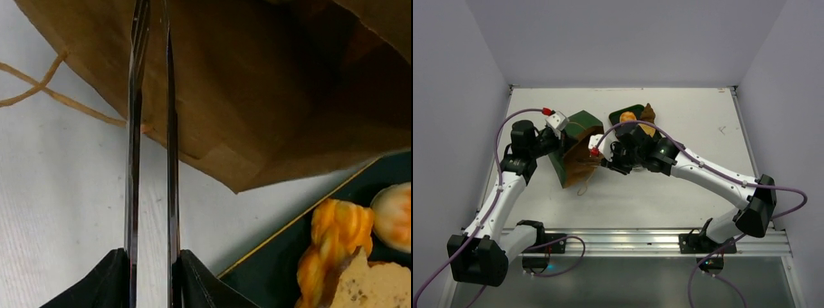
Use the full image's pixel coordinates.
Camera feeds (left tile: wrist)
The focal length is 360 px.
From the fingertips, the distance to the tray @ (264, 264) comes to 25.9 cm.
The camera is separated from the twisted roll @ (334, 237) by 36.1 cm.
